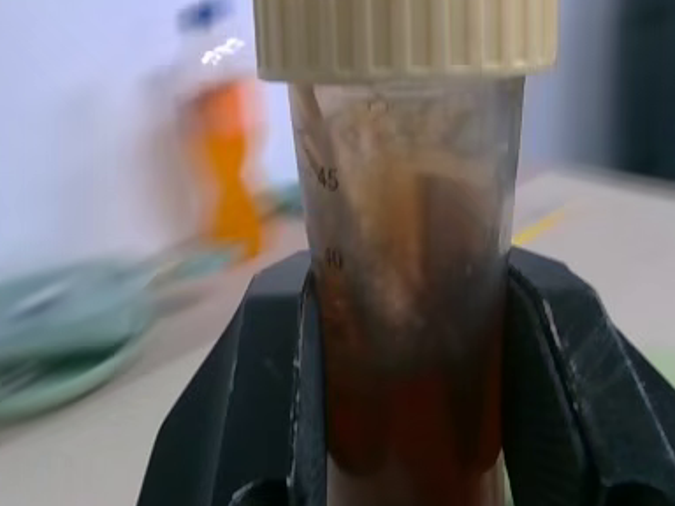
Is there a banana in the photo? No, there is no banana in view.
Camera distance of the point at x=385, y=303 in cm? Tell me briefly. Maybe 7.8 centimetres.
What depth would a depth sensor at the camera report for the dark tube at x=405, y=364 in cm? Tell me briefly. It's roughly 8.0 centimetres from the lens.
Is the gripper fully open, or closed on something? Closed on a capped tube.
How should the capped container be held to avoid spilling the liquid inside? Keep it upright, cap on.
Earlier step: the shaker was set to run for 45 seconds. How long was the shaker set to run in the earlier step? The shaker was set to run for 45 seconds.
